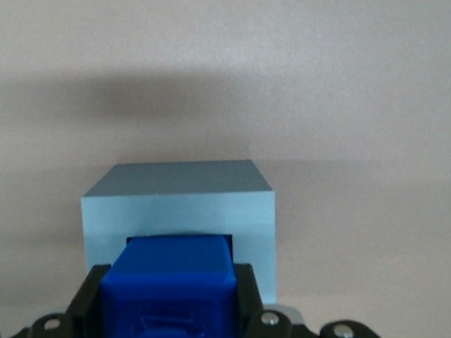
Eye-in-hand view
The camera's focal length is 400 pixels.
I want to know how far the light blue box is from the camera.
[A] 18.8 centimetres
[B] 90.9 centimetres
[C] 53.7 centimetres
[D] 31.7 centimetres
[A] 18.8 centimetres
